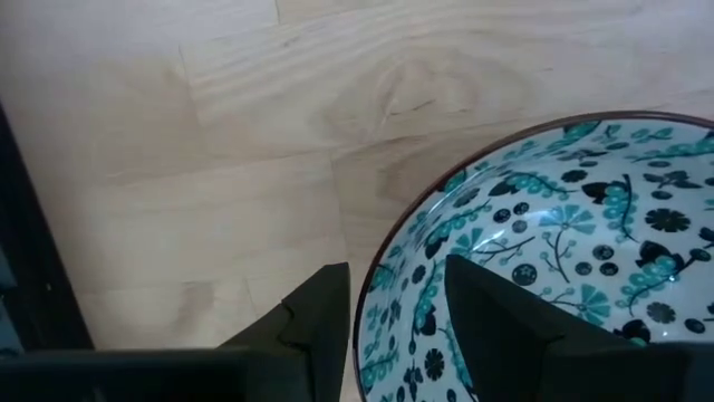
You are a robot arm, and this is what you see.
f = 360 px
Move the jaws to point at the patterned bowl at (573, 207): how far each way?

6.4 centimeters right, then 1.2 centimeters up

Work out how far the patterned bowl is from the camera's viewpoint.

12.4 centimeters

